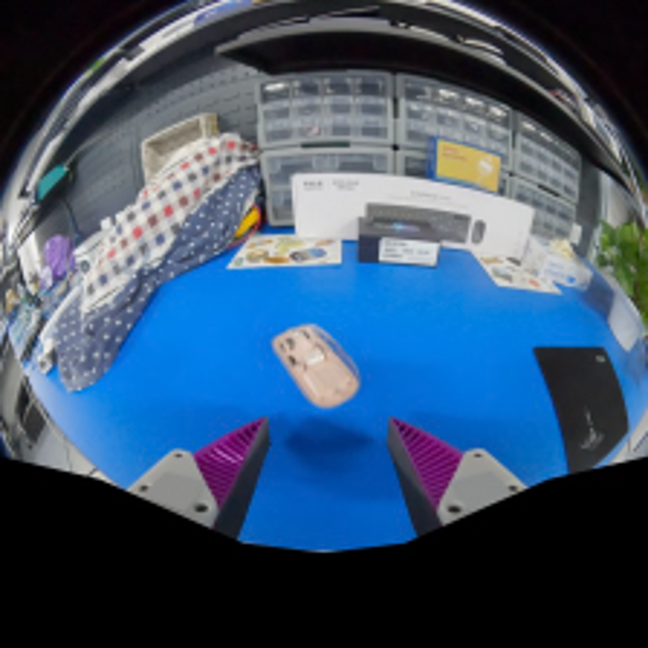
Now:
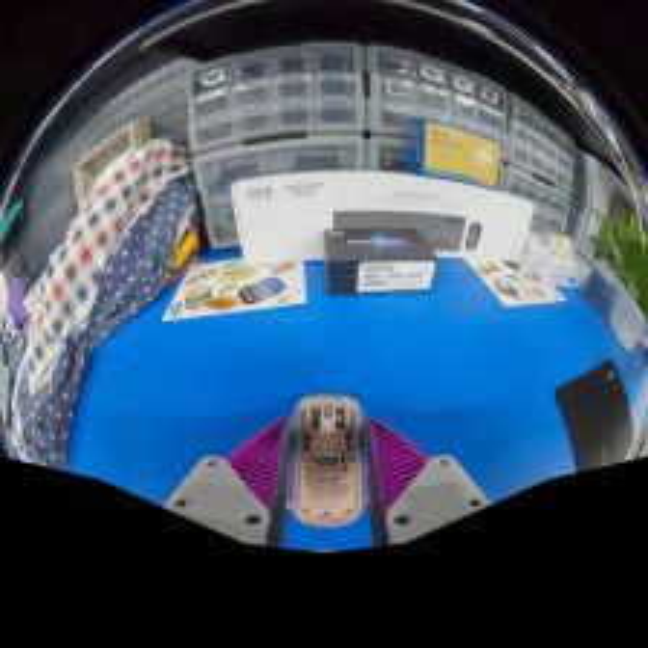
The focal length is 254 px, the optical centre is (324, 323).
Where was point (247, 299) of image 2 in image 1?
[296, 258]
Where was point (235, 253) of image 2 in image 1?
[289, 230]
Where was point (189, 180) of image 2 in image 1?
[256, 170]
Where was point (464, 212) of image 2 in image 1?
[469, 211]
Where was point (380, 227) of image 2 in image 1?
[401, 218]
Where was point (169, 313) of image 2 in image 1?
[232, 264]
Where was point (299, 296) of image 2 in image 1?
[336, 259]
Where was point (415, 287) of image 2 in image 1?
[423, 262]
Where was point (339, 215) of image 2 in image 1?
[371, 206]
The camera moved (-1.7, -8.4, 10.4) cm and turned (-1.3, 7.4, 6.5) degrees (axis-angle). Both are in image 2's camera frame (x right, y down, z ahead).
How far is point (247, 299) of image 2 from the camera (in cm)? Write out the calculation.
Same point in image 1: (296, 258)
Lens distortion: small
Without the rotation = (296, 258) rotated by (1.3, -7.4, -6.5) degrees = (254, 256)
Parallax in y = 256 - 299 = -43 px
Pixels from centre = 256 - 323 = -67 px
Depth = (focal length · move down - pixels from centre · move ahead) / parallax = (254 · (-8.4) - (-67) · 10.4) / (-43) = (-2133.6 - (-696.8)) / (-43) = -1436.8 / (-43) = 33.4 cm
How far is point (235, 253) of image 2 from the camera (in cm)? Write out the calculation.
Same point in image 1: (289, 230)
Lens distortion: too large to triangulate
Depth by eye ≈ 43.4 cm
